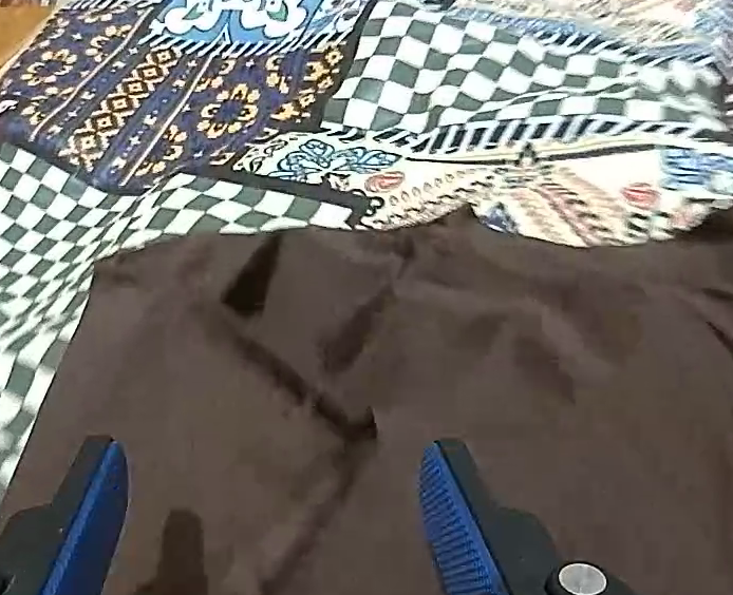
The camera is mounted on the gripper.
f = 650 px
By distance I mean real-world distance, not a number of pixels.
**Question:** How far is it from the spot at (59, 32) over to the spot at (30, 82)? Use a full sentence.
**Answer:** The spot at (30, 82) lies at a distance from the spot at (59, 32) of about 57 millimetres.

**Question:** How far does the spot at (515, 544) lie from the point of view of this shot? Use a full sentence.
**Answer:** The spot at (515, 544) appears at a camera distance of 85 millimetres.

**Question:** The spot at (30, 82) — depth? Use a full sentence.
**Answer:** The photo places the spot at (30, 82) at a depth of 395 millimetres.

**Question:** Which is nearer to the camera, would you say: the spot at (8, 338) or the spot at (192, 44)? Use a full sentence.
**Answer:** Between the spot at (192, 44) and the spot at (8, 338), the nearer to the camera turns out to be the spot at (8, 338).

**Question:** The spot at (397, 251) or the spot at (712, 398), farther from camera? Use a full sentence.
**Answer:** Between the spot at (397, 251) and the spot at (712, 398), the object deeper in the scene is the spot at (397, 251).

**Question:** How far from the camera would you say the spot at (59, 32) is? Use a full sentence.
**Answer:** The photo places the spot at (59, 32) at a depth of 423 millimetres.

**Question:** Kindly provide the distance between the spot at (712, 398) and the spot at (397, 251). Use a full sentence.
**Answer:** In the real scene, the spot at (712, 398) and the spot at (397, 251) are separated by 103 millimetres, point to point.

